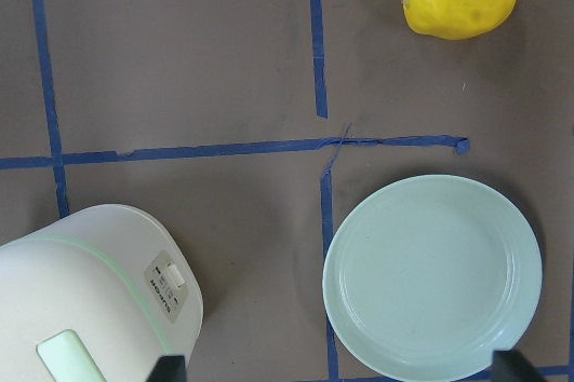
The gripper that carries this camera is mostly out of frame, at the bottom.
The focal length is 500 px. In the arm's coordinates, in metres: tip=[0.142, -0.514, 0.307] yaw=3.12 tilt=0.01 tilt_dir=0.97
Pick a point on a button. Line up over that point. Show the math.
Button: pixel (172, 271)
Spot straight below the gripper: (314, 210)
Gap right in the picture ~ -0.115 m
Gap up in the picture ~ -0.034 m
Picture right, in the arm's axes = (cos(yaw), sin(yaw)) = (cos(3.12), sin(3.12)) = (-1.000, 0.022)
Picture up, in the arm's axes = (-sin(yaw), cos(yaw)) = (-0.022, -1.000)
Move = gap right * picture right + gap up * picture up = -0.115 * (-1.000, 0.022) + (-0.034) * (-0.022, -1.000) = (0.116, 0.031) m
New position = tip + move = (0.142, -0.514) + (0.116, 0.031) = (0.258, -0.483) m
Distance to move = sqrt(0.116**2 + 0.031**2) = 0.120 m
Already lined up (within 0.02 m)? 0.120 >= 0.02, so no
